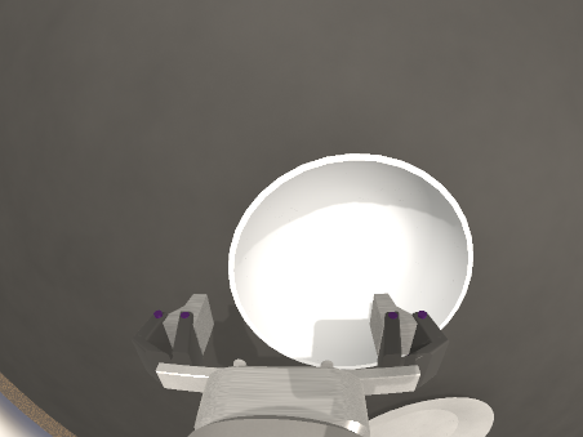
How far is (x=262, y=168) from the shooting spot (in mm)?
185

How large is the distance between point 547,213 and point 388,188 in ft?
0.435

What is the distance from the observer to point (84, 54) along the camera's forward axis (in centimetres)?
16.3

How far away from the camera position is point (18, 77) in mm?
167

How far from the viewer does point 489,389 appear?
0.797 feet

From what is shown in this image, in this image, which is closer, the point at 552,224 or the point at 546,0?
the point at 546,0

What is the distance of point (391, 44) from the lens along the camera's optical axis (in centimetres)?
15.3

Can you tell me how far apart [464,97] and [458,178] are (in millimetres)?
51

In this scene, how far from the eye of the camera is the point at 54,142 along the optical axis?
0.609 ft

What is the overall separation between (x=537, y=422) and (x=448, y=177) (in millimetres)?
397

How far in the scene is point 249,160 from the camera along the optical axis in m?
0.183

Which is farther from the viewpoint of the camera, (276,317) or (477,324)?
(477,324)

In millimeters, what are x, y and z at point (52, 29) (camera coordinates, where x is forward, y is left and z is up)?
(155, 175, 143)

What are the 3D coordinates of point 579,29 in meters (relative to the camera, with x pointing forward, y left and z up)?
(0.125, -0.196, 0.143)

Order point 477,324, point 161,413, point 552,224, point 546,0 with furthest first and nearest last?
1. point 161,413
2. point 477,324
3. point 552,224
4. point 546,0

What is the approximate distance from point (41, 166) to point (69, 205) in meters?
0.041

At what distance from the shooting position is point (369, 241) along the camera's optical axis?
7.54 inches
